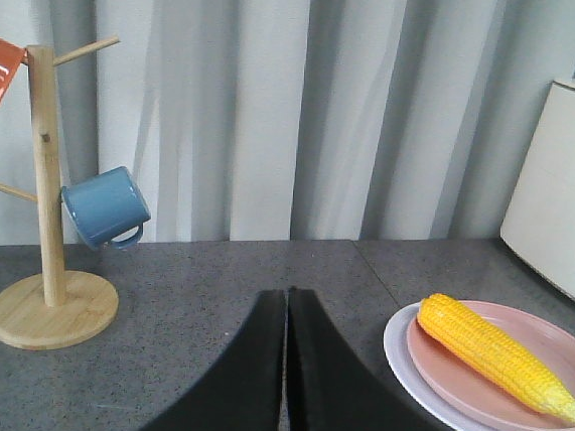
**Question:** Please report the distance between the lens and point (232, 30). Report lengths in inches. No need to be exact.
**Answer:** around 25 in

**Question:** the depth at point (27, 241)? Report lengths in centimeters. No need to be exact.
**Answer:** around 67 cm

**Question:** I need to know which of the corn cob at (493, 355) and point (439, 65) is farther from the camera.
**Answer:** point (439, 65)

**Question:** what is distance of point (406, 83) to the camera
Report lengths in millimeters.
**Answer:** around 744 mm

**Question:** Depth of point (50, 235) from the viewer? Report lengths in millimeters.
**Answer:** around 513 mm

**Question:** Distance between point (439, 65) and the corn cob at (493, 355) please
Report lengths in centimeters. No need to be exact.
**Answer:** around 42 cm

